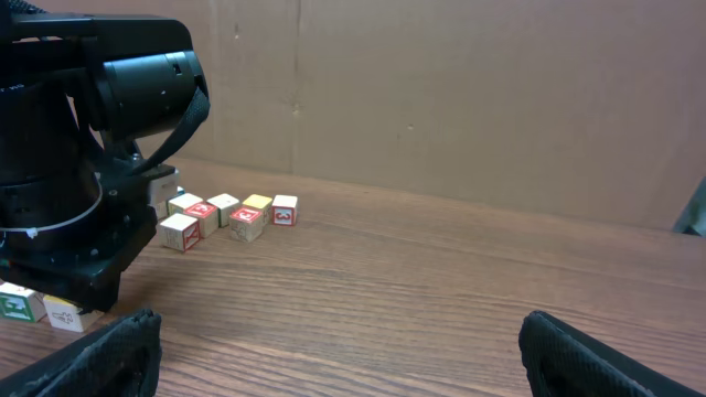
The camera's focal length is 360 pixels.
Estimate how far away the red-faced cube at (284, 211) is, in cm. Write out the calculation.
Physical size: about 3.9 cm
Endpoints: (284, 195), (284, 224)
Size in the image = 224 - 195 = 29 px
Depth = focal length * physical size / size in the image = 360 * 3.9 / 29 = 48.4 cm
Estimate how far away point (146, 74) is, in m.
0.200
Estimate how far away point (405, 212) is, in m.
0.557
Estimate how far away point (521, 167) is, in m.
0.586
